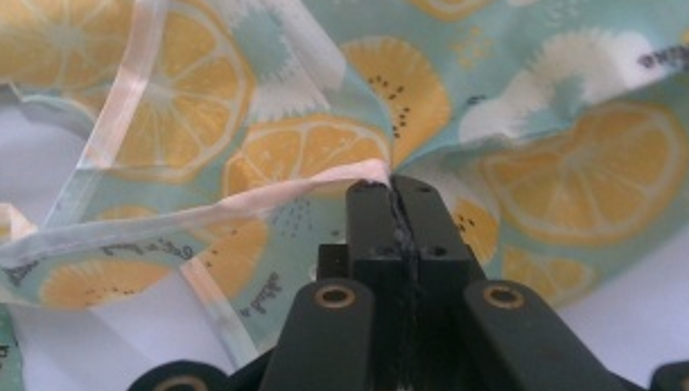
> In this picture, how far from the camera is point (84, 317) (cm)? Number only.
17.1
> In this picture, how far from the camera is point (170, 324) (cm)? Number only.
16.9
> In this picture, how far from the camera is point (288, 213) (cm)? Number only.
14.5
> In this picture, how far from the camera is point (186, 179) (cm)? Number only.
16.9
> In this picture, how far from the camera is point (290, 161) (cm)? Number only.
16.1
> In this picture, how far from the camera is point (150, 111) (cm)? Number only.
17.1
